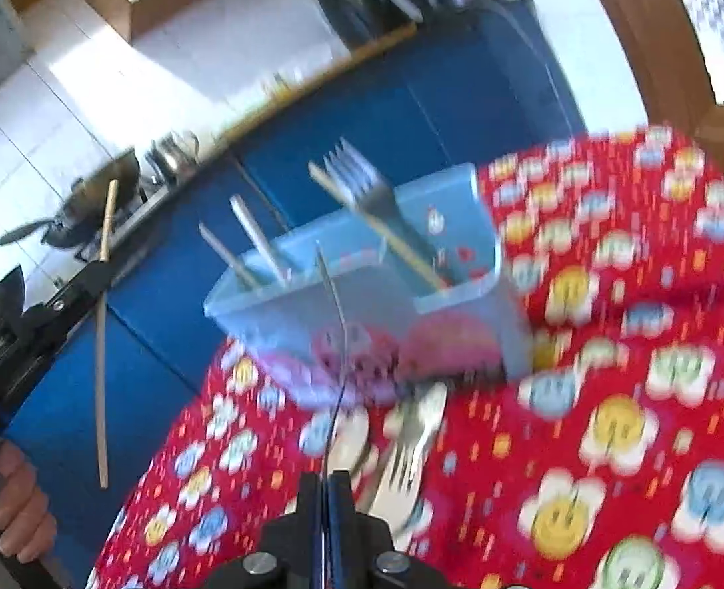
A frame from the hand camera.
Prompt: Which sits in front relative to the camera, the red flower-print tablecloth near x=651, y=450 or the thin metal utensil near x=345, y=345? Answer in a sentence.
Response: The red flower-print tablecloth is closest.

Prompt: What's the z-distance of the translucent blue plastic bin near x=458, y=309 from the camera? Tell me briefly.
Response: Approximately 0.204 meters.

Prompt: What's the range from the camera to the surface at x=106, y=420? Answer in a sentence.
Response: That's 0.707 meters.

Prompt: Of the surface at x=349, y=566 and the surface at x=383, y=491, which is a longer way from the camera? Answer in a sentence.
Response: I'd go with the surface at x=383, y=491.

